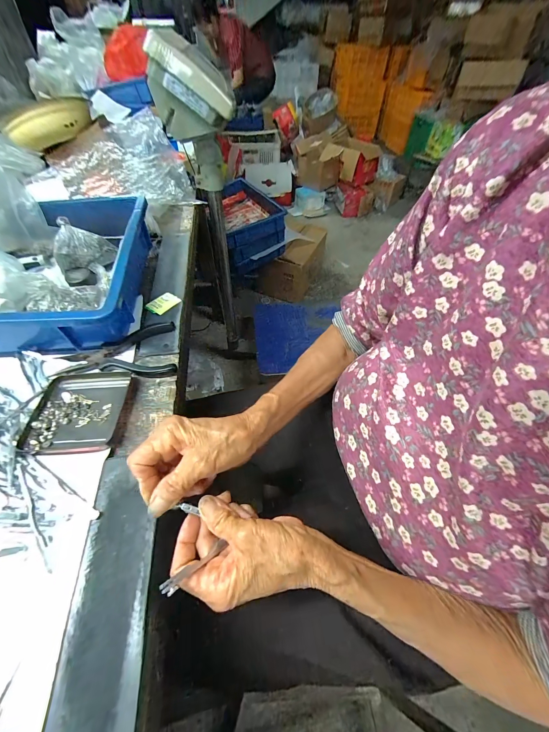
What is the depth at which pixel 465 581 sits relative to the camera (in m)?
0.207

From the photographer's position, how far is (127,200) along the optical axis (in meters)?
0.500

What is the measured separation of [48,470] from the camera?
10.81 inches

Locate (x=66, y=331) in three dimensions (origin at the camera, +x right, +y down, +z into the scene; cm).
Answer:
(-26.0, -4.3, 35.2)

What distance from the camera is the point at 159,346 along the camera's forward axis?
38.6 centimetres

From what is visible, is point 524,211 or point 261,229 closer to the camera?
point 524,211

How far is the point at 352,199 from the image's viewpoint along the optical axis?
219.9 cm

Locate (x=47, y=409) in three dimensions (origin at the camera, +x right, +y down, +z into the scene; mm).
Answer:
(-261, 51, 323)

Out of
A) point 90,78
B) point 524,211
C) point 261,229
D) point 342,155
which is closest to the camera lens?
point 524,211

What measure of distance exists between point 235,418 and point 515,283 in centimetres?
21.9

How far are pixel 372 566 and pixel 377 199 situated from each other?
8.705ft

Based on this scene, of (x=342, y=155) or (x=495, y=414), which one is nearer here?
(x=495, y=414)

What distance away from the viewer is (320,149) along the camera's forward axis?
7.039 ft

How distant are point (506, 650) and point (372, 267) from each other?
12.89 inches

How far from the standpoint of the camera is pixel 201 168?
0.715 meters

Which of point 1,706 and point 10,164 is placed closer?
point 1,706

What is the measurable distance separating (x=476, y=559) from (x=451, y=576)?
1.35 inches

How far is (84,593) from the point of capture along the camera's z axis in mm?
211

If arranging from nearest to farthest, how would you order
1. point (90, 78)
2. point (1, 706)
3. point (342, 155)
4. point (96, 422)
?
1. point (1, 706)
2. point (96, 422)
3. point (90, 78)
4. point (342, 155)

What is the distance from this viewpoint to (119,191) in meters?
0.624

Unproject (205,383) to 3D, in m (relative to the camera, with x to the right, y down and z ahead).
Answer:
(-0.284, 0.074, 1.148)

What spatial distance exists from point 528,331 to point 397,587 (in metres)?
0.202

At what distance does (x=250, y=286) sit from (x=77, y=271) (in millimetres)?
1031
